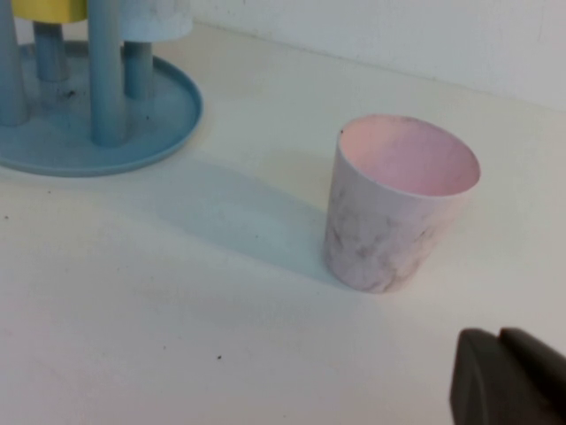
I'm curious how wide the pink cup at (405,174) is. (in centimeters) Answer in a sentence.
The real width of the pink cup at (405,174) is roughly 6.9 cm.
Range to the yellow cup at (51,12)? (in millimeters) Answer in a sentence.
Measured from the camera, the yellow cup at (51,12) is 395 mm away.
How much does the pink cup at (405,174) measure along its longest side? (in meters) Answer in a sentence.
Judging from the image, the pink cup at (405,174) is about 0.108 m long.
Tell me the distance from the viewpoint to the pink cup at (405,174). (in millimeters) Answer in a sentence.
The pink cup at (405,174) lies at roughly 352 mm from the camera.
